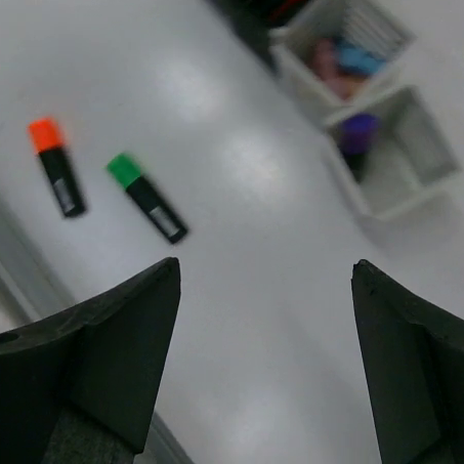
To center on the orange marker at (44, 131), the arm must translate left.
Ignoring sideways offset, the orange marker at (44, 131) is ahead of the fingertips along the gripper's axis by 254 mm.
